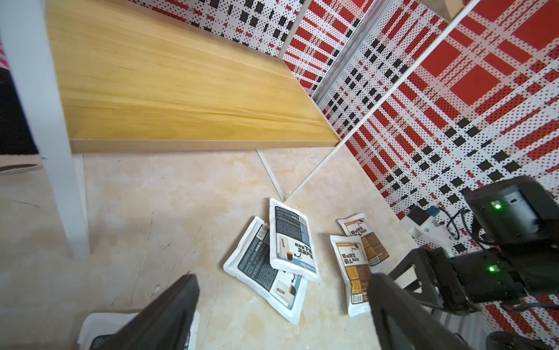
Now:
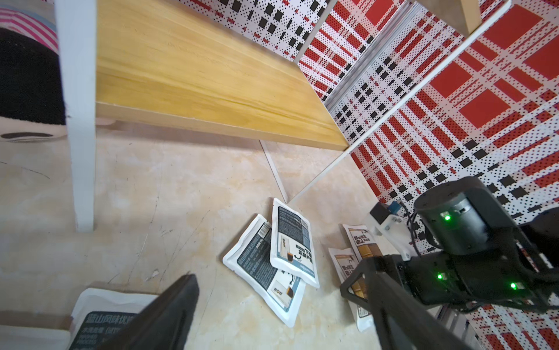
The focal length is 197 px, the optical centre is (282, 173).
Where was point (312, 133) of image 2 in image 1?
[301, 133]
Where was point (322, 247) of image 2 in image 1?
[322, 241]
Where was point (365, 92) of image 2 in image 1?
[355, 77]
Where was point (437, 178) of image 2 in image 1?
[431, 159]
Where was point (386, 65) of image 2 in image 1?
[374, 47]
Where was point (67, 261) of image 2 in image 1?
[68, 289]
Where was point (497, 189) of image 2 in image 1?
[491, 165]
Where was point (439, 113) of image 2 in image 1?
[430, 94]
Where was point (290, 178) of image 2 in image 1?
[285, 176]
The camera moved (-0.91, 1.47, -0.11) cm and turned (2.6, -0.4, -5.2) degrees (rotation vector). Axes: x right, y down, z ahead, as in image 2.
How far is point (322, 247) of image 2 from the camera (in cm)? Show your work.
Match in image 1: (322, 241)
Lens distortion: small
With the camera's turn undone = (322, 241) rotated by (-2.6, 0.4, 5.2) degrees = (317, 255)
Shift in y = 255 - 247 = 8 px, too small to triangulate
Depth ≈ 37.6 cm
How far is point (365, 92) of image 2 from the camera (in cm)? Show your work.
Match in image 1: (355, 77)
Lens distortion: small, but non-square pixels can throw off triangulation
Depth ≈ 74.2 cm
